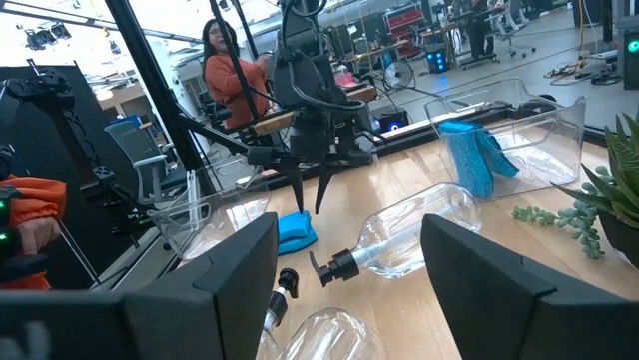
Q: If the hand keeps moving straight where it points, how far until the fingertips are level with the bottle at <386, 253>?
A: The bottle at <386, 253>: 20.6 cm.
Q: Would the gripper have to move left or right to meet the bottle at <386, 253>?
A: Looks like right.
